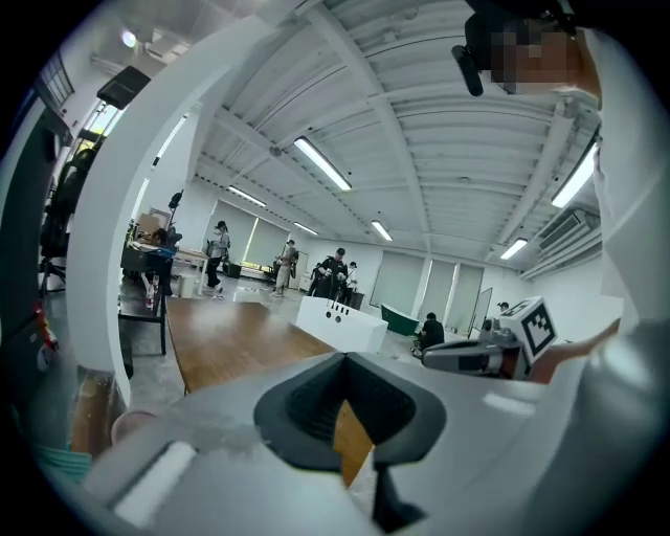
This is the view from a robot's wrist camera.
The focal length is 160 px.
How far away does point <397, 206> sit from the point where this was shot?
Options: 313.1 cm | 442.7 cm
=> 313.1 cm
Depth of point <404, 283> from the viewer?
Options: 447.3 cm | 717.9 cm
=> 447.3 cm
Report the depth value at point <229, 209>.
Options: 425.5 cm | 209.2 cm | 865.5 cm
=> 425.5 cm
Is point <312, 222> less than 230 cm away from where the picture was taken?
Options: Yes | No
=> No
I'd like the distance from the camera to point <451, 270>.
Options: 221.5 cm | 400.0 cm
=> 400.0 cm
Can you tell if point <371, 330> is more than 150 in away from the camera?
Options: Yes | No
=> No
